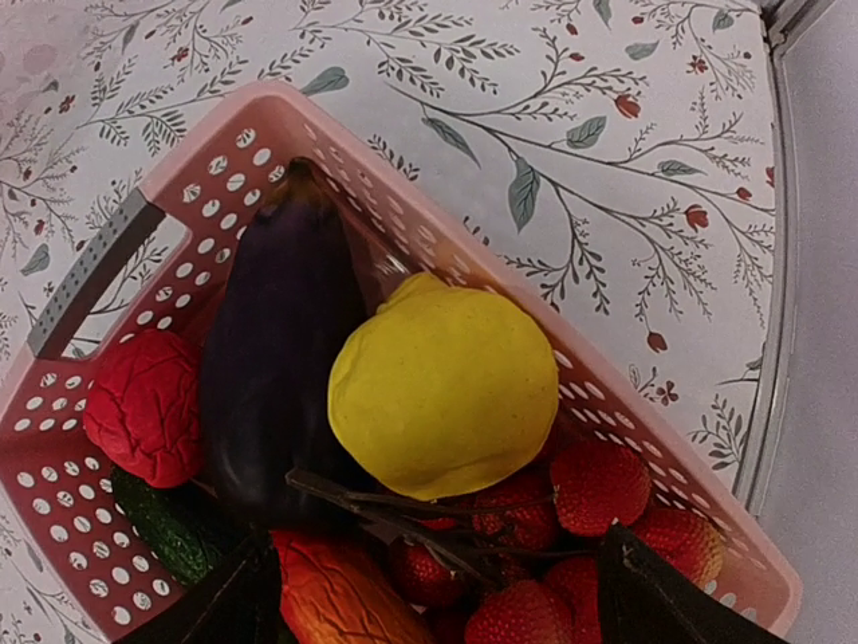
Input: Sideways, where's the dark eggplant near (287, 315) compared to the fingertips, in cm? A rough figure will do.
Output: left by 5 centimetres
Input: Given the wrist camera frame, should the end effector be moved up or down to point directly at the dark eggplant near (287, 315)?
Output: up
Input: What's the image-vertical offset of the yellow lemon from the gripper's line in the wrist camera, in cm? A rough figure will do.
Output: up by 2 centimetres
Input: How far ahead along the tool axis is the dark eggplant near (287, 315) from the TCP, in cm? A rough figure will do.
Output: 7 centimetres
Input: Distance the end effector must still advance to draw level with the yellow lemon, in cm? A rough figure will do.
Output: 3 centimetres
